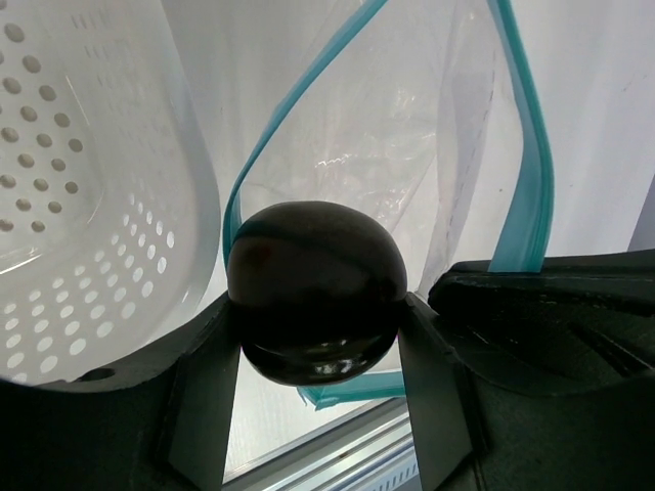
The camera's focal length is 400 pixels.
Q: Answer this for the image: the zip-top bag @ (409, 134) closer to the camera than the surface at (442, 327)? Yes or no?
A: No
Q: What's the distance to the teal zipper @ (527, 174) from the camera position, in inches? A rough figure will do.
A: 4 inches
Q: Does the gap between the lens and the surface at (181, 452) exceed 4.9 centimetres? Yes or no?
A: Yes
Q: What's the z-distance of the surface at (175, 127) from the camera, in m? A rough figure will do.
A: 0.13 metres
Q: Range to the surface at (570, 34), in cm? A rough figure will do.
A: 36 centimetres
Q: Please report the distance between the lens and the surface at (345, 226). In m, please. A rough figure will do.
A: 0.12 metres
